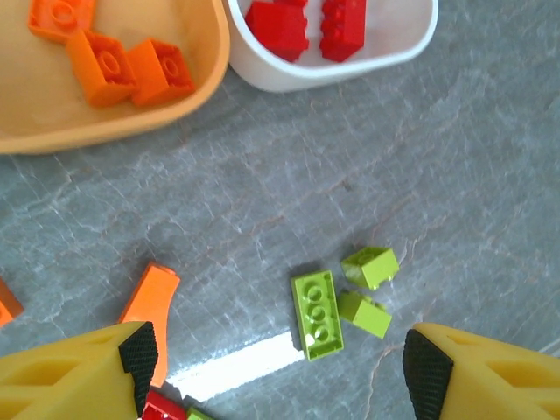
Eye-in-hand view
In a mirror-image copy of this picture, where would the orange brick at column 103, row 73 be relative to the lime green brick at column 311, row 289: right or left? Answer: right
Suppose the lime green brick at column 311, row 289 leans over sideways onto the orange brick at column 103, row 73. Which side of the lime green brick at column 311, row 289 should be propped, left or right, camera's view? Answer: left
